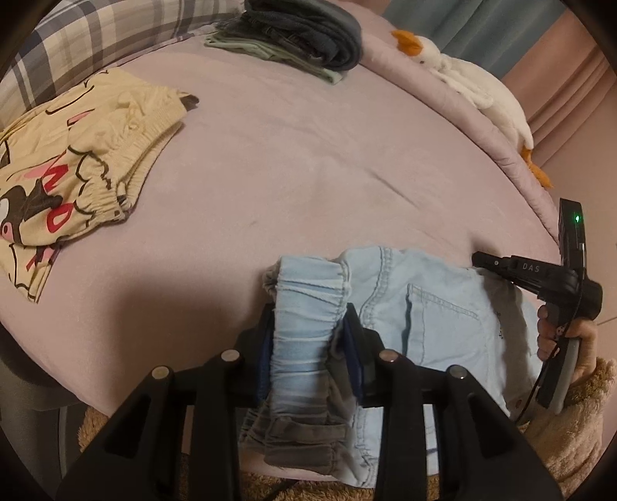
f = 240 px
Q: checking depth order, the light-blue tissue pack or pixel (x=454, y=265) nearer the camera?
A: not in view
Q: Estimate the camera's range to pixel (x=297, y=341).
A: approximately 9.9 cm
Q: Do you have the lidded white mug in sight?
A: no
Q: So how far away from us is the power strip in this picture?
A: not found
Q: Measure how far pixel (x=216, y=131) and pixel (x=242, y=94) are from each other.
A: approximately 7.6 cm
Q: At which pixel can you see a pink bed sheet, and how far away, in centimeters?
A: (x=308, y=173), 18.2 cm
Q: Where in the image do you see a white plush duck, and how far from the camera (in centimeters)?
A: (x=478, y=84), 48.5 cm
